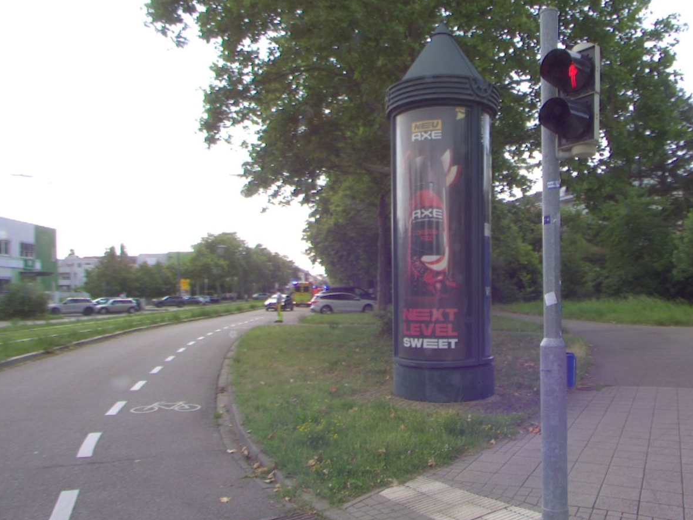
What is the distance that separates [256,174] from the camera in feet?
66.0

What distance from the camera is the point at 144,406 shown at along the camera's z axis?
8268 mm

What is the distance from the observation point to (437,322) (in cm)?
792

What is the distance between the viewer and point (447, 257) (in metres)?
7.93

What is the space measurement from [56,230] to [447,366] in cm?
7477

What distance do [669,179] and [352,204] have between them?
72.0ft

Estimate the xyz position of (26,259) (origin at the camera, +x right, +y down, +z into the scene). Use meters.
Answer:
(-34.17, 0.11, 66.35)

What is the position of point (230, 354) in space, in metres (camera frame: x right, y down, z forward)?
(-2.86, 2.30, 14.70)

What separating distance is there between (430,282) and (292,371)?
147 inches

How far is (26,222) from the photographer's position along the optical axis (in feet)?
219

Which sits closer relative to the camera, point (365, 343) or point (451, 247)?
point (451, 247)

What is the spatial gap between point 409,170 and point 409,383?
2.93 m

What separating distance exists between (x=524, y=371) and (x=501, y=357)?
150 centimetres

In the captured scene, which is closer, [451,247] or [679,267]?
[451,247]

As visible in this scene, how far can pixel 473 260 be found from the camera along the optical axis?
7.96m

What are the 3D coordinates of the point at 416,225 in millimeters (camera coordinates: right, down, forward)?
(998, -457, 8110)

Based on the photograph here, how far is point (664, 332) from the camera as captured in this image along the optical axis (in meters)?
18.9

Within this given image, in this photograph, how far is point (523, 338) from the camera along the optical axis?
1616cm

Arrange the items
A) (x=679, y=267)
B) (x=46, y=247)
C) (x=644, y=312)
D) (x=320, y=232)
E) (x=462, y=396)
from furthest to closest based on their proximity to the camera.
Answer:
1. (x=46, y=247)
2. (x=320, y=232)
3. (x=679, y=267)
4. (x=644, y=312)
5. (x=462, y=396)

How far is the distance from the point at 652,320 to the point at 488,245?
57.4 ft

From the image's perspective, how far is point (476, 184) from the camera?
312 inches

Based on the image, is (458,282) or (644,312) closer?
(458,282)

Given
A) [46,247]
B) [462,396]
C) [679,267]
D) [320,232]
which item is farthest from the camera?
[46,247]
